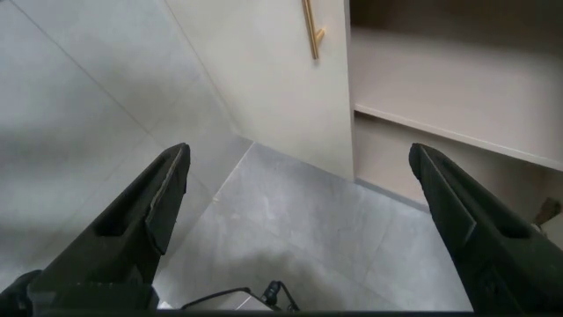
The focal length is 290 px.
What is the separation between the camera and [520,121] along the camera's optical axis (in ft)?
1.577

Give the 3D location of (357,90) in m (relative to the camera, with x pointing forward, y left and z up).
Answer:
(0.600, -0.161, 0.140)

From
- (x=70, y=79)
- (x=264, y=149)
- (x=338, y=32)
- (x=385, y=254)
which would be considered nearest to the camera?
(x=338, y=32)

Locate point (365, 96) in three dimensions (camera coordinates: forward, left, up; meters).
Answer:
(0.590, -0.175, 0.125)

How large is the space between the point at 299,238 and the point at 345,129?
0.417 metres

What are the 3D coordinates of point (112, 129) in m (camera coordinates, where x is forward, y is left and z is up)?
(0.639, 0.373, 0.061)

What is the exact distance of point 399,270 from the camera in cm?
76.7

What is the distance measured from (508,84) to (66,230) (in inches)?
37.71

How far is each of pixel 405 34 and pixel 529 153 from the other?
352 mm

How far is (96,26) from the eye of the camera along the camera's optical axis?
53.4cm

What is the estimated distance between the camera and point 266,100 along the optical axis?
700 millimetres

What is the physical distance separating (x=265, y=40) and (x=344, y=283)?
25.60 inches

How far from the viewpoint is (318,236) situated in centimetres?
86.9

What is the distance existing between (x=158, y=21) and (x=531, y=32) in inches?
30.32

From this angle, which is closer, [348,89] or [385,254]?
[348,89]

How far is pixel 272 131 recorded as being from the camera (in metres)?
0.835

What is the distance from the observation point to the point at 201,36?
610mm

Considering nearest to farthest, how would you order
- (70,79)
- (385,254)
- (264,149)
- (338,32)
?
(338,32), (70,79), (385,254), (264,149)

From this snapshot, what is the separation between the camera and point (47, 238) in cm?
62.4

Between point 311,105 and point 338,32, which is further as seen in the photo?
point 311,105

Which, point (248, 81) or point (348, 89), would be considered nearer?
point (348, 89)

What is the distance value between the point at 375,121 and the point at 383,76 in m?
0.286

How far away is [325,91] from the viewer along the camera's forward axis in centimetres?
53.5
